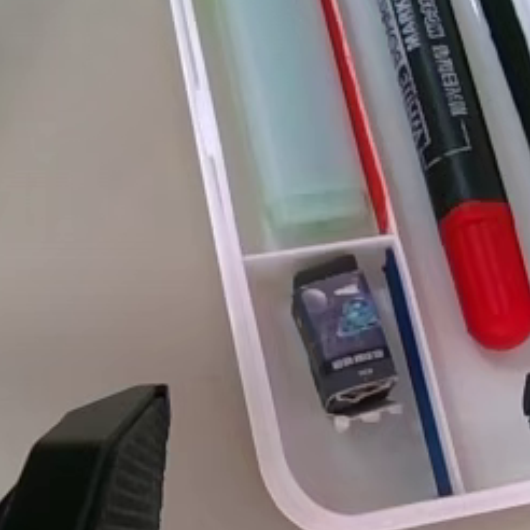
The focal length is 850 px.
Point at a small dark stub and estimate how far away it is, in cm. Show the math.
Pixel: (345, 339)
Opposite edges: (320, 264), (365, 408)
Size in the image = sqrt((365 - 320)**2 + (408 - 264)**2) = 151 px
Physical size ~ 3.5 cm
Distance from the camera = focal length * physical size / size in the image = 850 * 3.5 / 151 = 19.7 cm
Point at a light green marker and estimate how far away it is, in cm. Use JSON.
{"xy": [268, 18], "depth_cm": 22.5}
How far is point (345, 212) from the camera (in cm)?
21.0
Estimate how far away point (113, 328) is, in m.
0.20
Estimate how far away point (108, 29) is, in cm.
22.4
